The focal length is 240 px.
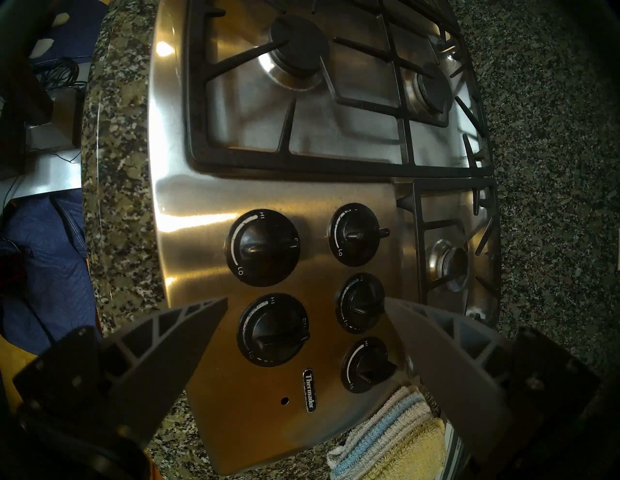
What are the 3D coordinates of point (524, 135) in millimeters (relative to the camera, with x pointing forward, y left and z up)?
(356, -406, 190)

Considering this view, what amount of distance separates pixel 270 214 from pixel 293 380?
0.16m

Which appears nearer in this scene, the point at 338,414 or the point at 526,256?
the point at 338,414

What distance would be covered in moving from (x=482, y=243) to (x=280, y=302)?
35.4cm

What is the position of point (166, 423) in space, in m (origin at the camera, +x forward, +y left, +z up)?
(0.175, 0.124, -0.165)

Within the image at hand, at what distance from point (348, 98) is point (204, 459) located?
15.28 inches

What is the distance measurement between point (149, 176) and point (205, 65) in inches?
3.82

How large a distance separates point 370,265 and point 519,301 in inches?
15.35

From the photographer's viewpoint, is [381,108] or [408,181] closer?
[381,108]

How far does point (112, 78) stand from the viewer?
15.6 centimetres

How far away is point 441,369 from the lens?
0.239ft

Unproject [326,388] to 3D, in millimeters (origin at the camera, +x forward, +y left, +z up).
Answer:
(239, -22, -162)

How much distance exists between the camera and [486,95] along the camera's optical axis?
15.89 inches

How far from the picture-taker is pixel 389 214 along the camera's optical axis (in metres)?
0.28

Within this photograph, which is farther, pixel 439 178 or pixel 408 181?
pixel 439 178

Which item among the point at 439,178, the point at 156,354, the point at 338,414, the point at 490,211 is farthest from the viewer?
the point at 490,211

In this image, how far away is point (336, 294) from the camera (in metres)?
0.24

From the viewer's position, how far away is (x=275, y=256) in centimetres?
20.2

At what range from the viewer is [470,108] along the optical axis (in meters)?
0.38

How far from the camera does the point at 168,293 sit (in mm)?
175

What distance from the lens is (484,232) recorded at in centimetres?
38.1

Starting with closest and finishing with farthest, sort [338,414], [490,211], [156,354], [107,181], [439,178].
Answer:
[156,354]
[107,181]
[338,414]
[439,178]
[490,211]

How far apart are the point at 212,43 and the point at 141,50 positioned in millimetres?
66
